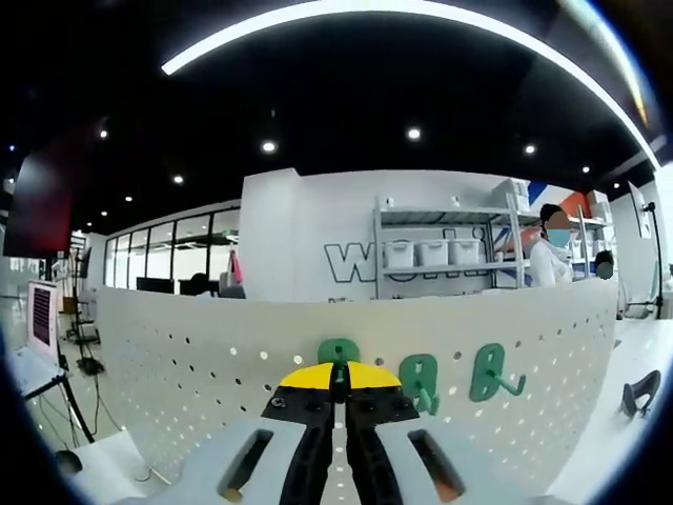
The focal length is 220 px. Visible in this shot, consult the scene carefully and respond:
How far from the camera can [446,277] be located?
92.75 inches

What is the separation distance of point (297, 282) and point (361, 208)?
1174mm

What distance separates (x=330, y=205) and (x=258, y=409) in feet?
8.75

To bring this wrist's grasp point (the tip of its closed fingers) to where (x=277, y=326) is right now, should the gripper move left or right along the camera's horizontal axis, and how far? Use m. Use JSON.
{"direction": "left", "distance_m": 0.052}

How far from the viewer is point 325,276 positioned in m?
2.60

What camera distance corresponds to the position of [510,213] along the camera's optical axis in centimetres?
179.0

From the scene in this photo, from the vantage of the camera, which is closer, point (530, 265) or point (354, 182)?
point (530, 265)

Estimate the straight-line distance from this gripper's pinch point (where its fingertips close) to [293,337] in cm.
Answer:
4.2

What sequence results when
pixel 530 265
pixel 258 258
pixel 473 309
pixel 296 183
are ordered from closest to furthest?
pixel 473 309, pixel 530 265, pixel 258 258, pixel 296 183

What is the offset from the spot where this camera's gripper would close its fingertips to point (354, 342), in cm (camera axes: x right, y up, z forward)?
(-0.2, 0.6, 0.1)

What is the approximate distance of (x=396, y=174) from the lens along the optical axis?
104.17 inches

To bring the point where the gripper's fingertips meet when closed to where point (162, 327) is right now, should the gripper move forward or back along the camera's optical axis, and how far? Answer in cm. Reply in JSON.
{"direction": "forward", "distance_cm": 2.5}

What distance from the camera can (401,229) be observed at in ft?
8.35

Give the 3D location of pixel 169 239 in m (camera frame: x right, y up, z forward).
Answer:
(-3.522, 0.438, 3.617)

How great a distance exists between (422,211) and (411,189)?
2.323 ft

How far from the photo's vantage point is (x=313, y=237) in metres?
2.66

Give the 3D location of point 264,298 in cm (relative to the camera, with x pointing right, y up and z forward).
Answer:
(-87.2, -43.8, 245.2)

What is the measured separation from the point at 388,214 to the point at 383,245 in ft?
1.01

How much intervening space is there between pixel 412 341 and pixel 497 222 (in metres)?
2.97

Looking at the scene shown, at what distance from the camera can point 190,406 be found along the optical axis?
0.465 ft

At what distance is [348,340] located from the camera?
126 millimetres

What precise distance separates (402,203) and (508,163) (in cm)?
196.6

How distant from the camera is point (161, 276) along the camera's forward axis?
3.57 m

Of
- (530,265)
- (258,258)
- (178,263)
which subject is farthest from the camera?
(178,263)

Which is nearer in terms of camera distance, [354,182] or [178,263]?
[354,182]

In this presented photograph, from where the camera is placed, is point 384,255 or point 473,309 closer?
point 473,309

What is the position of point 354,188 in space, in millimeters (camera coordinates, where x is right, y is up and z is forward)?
(188, 894, 2679)
